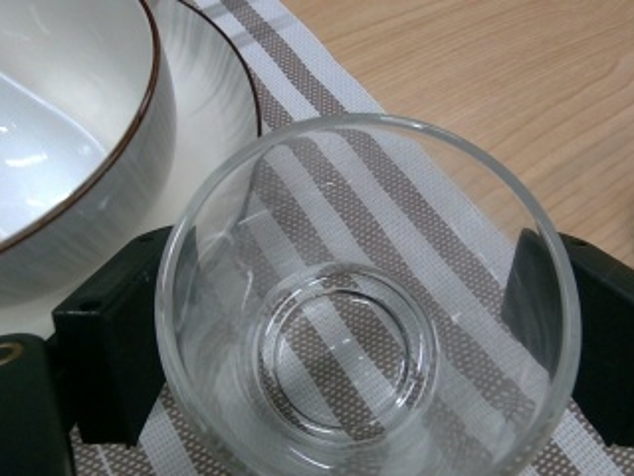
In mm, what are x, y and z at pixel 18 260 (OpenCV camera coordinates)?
(-66, 5, 95)

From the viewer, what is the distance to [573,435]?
144 mm

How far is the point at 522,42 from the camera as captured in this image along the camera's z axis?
218mm

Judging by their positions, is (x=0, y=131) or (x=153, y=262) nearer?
(x=153, y=262)

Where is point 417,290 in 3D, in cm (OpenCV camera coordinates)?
(3.4, 1.8, 14.6)

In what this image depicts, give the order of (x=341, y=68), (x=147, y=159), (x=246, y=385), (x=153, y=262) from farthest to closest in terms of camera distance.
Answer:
(x=341, y=68)
(x=246, y=385)
(x=147, y=159)
(x=153, y=262)

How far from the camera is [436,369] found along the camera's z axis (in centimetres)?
13.7

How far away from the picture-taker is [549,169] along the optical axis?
0.613ft

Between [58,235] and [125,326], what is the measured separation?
0.137 feet

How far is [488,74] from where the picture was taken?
0.21 meters

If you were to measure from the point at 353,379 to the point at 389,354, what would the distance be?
15 mm

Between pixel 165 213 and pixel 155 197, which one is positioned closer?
pixel 155 197

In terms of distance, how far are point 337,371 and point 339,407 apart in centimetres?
1.1

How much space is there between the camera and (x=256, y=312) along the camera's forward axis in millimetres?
147

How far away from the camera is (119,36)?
0.448 ft

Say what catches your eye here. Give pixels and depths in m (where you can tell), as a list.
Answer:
- striped placemat (448, 258)
- clear empty glass (369, 298)
- white plate (212, 90): 0.180 m
- white bowl (94, 127): 0.155 m

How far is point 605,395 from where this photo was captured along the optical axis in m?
0.07

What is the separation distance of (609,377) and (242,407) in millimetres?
96
